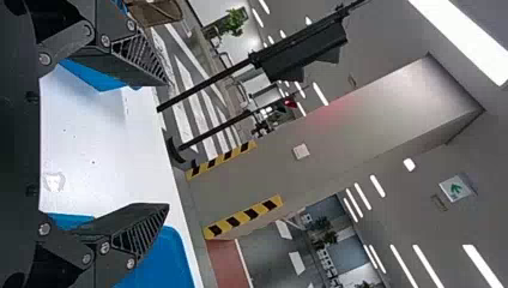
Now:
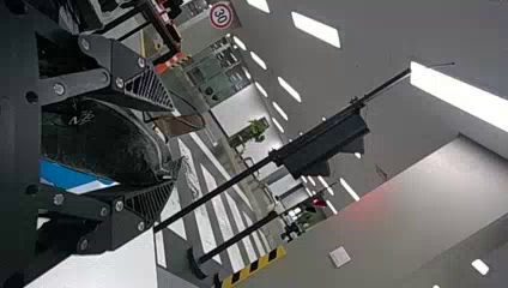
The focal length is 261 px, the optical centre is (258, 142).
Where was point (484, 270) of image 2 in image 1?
[411, 167]
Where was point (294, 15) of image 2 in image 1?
out of view
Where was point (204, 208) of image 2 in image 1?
[181, 103]
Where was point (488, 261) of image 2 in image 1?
[416, 160]
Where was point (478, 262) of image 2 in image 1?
[409, 160]
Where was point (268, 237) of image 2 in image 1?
[240, 131]
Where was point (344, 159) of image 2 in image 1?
[320, 63]
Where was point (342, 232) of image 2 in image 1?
[306, 132]
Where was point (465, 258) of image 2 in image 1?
[400, 157]
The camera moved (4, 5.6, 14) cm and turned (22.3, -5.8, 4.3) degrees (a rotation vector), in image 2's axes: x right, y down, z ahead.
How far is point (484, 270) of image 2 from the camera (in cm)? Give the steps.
Same point in image 1: (411, 167)
Lens distortion: small
Corrected for the turn = (411, 167) rotated by (-22.3, 5.8, -4.3) degrees = (477, 270)
Shift in x = 477 - 484 = -7 px, too small to triangulate
Depth by eye ~ 314.9 cm
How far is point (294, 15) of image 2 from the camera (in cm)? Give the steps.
Same point in image 1: out of view, so can't triangulate
Depth by eye ~ 429.3 cm
